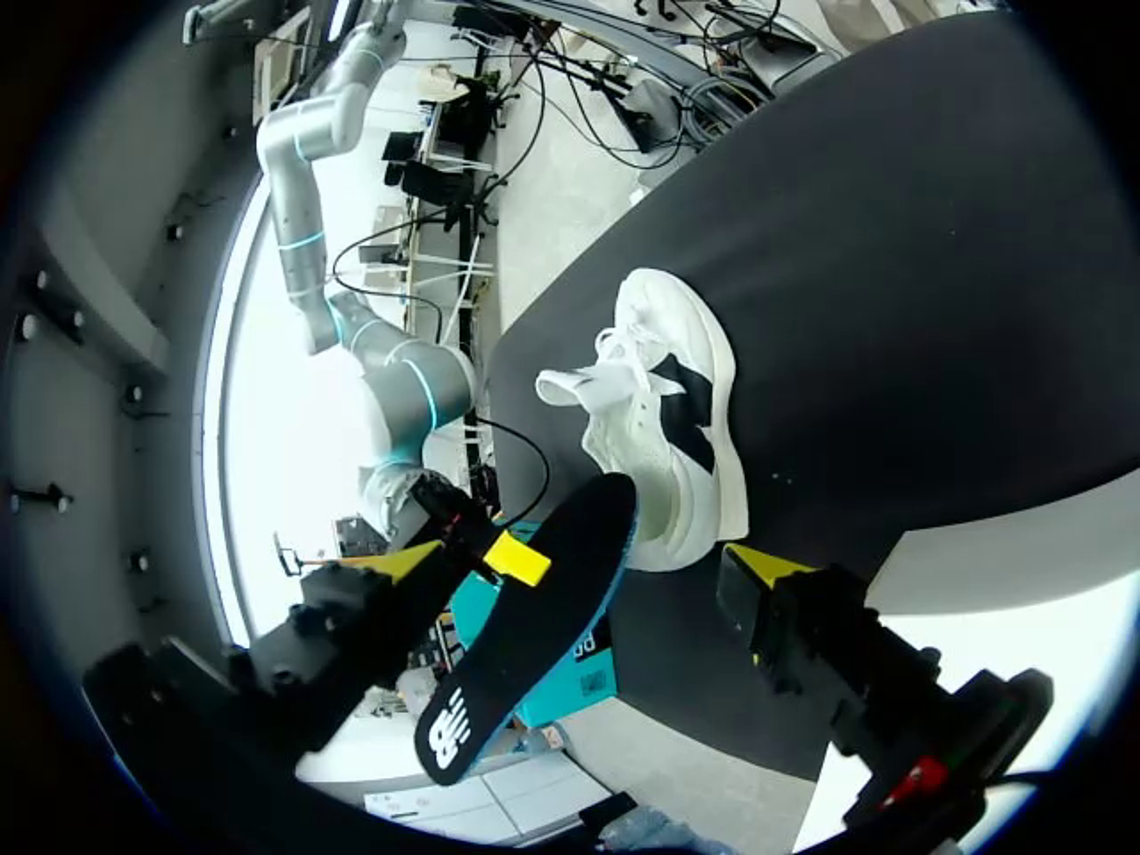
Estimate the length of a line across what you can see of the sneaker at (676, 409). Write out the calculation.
Physical size ≈ 14.2 cm
Edge pixels: (592, 455), (732, 380)
Apparent size = √((732 - 592)² + (455 - 380)²) = 159 px
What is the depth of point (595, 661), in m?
0.476
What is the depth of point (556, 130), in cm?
211.8
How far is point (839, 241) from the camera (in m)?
0.221
